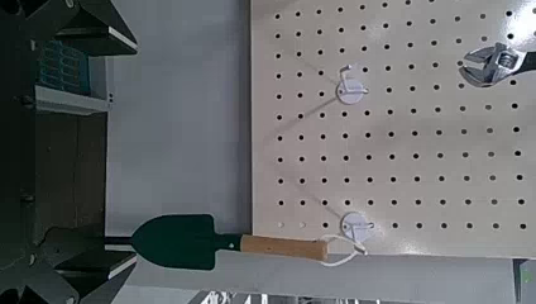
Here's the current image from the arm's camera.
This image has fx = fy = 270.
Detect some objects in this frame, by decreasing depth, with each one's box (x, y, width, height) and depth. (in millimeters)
1. white hook: [336, 65, 33, 39]; 360 mm
2. white pegboard: [252, 0, 284, 257]; 358 mm
3. white hook: [341, 212, 33, 30]; 350 mm
4. metal adjustable wrench: [459, 43, 77, 44]; 259 mm

